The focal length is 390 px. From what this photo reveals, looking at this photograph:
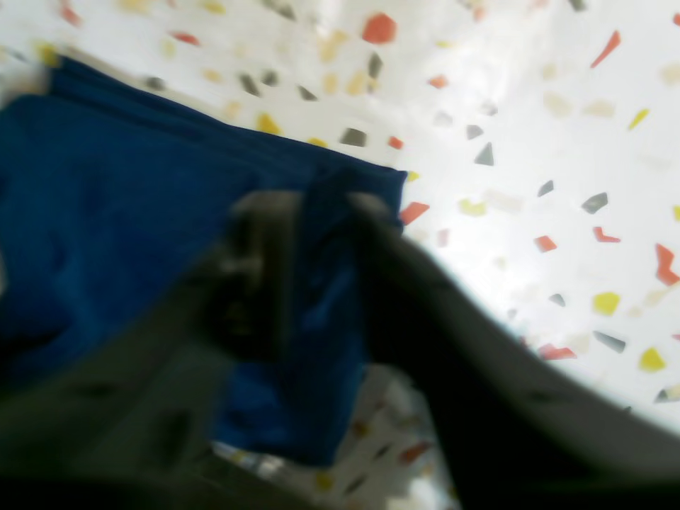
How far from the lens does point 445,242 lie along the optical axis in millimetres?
193

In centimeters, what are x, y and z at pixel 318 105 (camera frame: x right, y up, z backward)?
(-1.1, 7.1, -18.4)

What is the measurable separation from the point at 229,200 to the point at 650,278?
194 millimetres

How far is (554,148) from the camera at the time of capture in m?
0.172

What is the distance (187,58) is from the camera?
7.37 inches

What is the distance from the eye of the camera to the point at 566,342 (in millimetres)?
198

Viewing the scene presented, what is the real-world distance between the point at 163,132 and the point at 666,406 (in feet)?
0.917

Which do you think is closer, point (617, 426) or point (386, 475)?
point (617, 426)

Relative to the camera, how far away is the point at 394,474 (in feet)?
0.793

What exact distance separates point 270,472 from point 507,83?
0.850 feet

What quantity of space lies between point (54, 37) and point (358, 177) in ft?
0.587

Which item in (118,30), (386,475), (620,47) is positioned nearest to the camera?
(620,47)

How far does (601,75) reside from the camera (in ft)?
0.528

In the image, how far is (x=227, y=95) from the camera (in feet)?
0.621

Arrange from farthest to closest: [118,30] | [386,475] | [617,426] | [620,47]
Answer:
[386,475] → [118,30] → [620,47] → [617,426]

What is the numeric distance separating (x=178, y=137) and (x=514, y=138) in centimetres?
15.3

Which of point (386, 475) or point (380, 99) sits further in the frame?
point (386, 475)

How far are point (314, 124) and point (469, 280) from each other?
4.26 inches

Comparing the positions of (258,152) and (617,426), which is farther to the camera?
(258,152)

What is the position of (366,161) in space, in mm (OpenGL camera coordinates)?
(12, 45, -187)

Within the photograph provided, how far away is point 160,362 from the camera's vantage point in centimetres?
6.2

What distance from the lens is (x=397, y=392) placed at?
0.220 m

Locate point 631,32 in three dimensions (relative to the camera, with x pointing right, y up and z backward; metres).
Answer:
(0.112, 0.086, -0.154)
